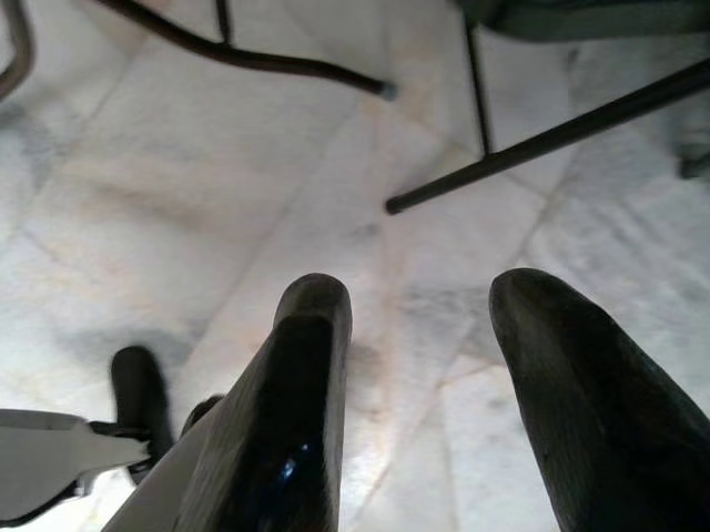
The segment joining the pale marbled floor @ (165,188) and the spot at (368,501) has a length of 53.1cm.
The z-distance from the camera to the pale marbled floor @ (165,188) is 62.9cm.
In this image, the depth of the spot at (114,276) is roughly 63.4cm.
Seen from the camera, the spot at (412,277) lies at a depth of 64.9cm.
